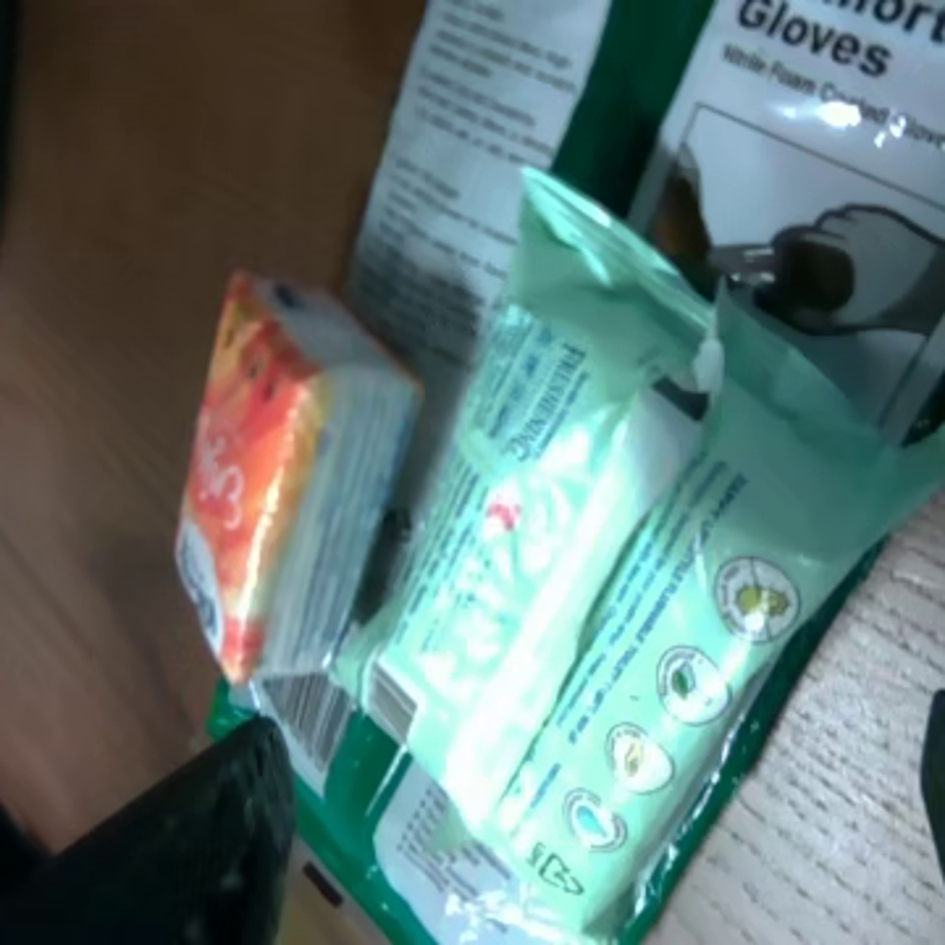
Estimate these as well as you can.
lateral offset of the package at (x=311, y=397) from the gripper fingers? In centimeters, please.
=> 5.1 centimeters to the left.
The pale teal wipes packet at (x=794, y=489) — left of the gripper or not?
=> No.
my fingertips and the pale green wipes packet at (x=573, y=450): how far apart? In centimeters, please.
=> 5.1 centimeters.
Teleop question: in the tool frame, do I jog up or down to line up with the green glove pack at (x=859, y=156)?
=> Up.
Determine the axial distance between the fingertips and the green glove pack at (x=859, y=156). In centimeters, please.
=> 6.3 centimeters.
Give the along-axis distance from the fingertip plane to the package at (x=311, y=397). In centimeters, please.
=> 7.7 centimeters.
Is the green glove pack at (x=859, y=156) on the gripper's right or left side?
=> Right.
